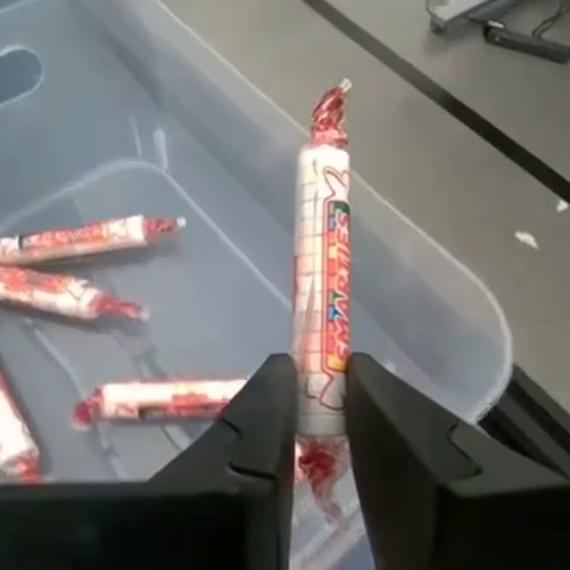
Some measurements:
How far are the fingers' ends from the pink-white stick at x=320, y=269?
22 mm

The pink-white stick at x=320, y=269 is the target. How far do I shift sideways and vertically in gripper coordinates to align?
1 mm left, then 22 mm up

